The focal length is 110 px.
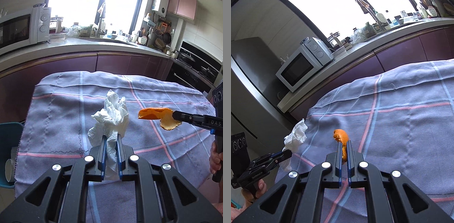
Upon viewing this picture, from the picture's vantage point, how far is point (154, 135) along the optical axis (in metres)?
0.22

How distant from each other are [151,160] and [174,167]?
5.8 cm

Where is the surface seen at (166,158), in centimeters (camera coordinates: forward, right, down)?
(17.9, 11.1, 9.4)

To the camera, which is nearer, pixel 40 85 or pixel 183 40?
pixel 40 85

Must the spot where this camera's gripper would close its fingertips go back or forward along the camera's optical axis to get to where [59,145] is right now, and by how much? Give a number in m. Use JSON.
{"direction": "forward", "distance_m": 0.022}

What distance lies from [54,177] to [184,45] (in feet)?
7.50

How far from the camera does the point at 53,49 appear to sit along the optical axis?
370 mm

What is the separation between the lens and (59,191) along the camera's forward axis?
0.05 meters

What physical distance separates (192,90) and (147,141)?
55.6 centimetres

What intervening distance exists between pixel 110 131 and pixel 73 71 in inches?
20.38

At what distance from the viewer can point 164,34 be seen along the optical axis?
145.1 centimetres

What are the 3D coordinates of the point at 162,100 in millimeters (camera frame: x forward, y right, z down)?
(340, 178, -38)

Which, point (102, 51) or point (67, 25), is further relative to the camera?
point (67, 25)

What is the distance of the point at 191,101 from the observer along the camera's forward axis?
412 millimetres

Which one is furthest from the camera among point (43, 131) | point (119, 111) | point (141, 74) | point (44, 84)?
point (141, 74)

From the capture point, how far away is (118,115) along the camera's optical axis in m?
0.13

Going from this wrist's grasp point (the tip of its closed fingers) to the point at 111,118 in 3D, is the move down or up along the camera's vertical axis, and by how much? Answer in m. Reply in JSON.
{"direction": "up", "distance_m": 0.026}

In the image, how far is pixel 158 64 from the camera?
4.007ft

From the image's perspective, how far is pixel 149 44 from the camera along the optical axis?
1601mm

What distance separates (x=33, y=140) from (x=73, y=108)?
0.11m

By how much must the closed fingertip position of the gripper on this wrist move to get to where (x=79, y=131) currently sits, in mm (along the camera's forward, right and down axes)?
(56, -58, 4)

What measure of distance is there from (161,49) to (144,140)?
6.956 ft

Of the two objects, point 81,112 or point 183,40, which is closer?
point 81,112

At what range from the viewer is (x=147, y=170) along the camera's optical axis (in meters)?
0.06

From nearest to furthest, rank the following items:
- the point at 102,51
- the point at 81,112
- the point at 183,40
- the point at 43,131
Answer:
the point at 43,131 < the point at 81,112 < the point at 102,51 < the point at 183,40

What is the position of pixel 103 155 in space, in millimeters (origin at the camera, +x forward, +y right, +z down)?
(85, -7, 38)

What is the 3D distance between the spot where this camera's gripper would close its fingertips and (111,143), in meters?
0.02
